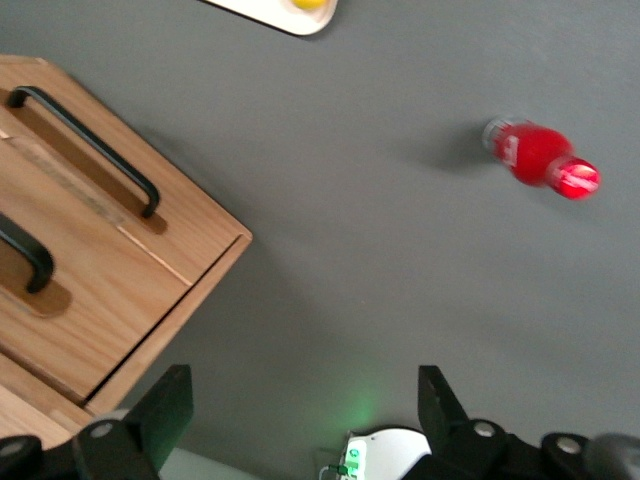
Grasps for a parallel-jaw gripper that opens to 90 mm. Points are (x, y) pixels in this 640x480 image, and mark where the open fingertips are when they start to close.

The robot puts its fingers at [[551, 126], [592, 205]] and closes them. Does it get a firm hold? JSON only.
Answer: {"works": true}

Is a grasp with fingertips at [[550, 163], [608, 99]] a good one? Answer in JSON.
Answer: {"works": false, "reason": "finger_hits_object"}

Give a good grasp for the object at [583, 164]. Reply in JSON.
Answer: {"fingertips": [[535, 195], [580, 140]]}

